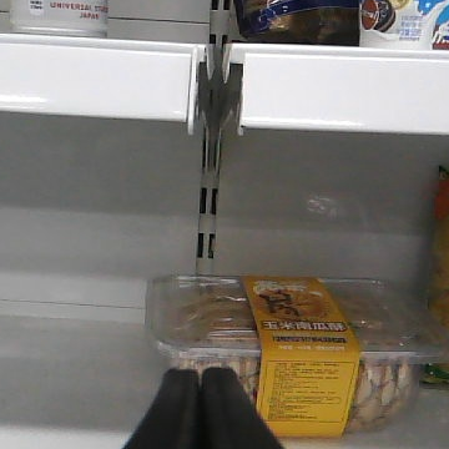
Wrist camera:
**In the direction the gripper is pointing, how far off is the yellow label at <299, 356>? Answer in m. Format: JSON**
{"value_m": 0.289}

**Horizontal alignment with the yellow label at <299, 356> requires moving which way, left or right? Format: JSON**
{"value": "right"}

